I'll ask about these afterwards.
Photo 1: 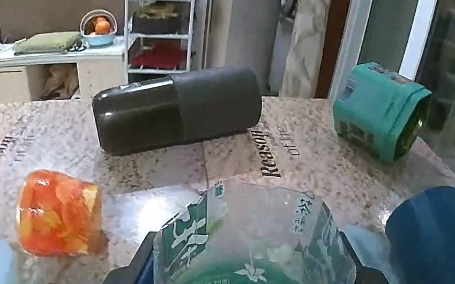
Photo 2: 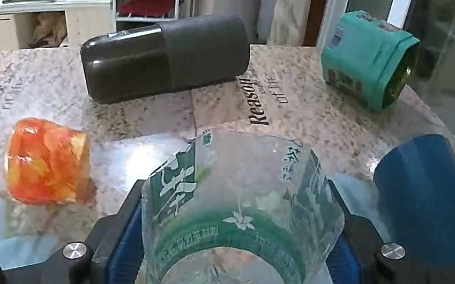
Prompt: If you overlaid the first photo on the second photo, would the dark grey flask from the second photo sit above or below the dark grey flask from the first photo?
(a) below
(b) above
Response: b

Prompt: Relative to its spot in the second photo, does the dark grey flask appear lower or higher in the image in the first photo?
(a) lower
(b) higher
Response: a

